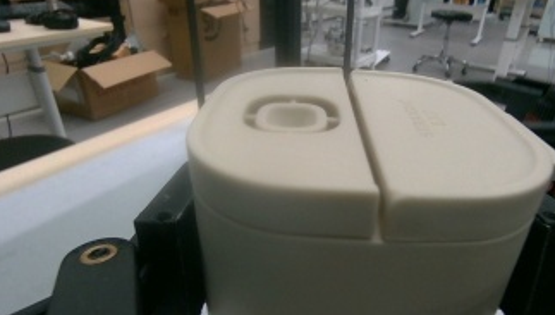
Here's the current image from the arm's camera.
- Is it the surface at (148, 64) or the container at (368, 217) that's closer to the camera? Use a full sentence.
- Between the container at (368, 217) and the surface at (148, 64), the nearer to the camera turns out to be the container at (368, 217).
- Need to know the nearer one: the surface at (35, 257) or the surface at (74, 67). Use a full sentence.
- Between the surface at (35, 257) and the surface at (74, 67), the one that comes first in depth is the surface at (35, 257).
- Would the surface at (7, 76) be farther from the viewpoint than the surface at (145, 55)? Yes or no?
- no
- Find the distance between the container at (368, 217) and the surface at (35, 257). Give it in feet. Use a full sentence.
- Measured in 3D, the distance from the container at (368, 217) to the surface at (35, 257) is 1.1 ft.
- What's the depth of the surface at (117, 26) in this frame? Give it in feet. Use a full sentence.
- The surface at (117, 26) has a depth from the camera of 8.2 ft.
